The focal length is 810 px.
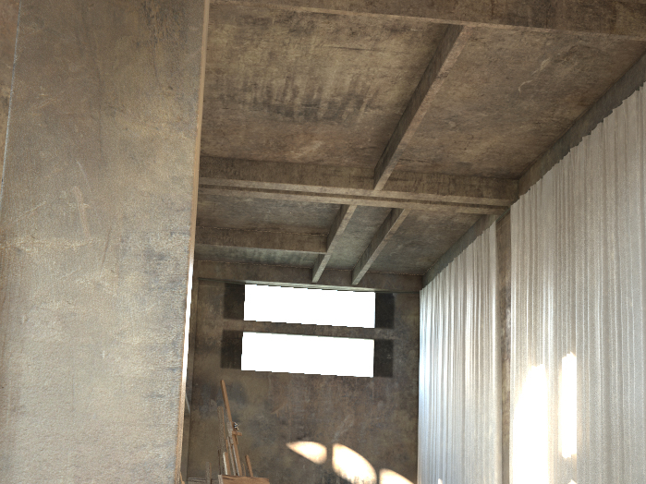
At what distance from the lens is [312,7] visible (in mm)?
13136

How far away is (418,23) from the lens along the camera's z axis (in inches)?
573

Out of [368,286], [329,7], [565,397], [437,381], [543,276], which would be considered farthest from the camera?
[368,286]

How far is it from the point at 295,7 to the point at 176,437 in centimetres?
992

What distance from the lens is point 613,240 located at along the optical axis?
50.0 feet

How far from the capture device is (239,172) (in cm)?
2000

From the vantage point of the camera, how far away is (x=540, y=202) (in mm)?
18856

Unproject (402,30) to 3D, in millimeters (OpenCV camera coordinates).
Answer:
(1335, -3566, 14743)

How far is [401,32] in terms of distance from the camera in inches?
584

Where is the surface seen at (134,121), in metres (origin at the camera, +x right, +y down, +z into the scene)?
(-1.11, -0.70, 4.87)

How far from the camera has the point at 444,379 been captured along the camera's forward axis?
2493 centimetres

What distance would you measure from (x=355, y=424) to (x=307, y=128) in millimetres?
13055

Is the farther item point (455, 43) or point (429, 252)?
point (429, 252)

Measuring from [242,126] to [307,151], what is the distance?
1908mm

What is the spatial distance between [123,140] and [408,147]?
1484cm

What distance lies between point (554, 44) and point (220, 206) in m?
11.0

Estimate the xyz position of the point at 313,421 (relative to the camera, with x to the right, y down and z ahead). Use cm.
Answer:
(-30, 623, 2781)

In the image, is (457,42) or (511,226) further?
(511,226)

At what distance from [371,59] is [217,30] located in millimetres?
2876

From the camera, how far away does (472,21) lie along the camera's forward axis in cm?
1344

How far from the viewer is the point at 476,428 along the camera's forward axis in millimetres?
21464

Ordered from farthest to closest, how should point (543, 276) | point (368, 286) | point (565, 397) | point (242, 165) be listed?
point (368, 286), point (242, 165), point (543, 276), point (565, 397)
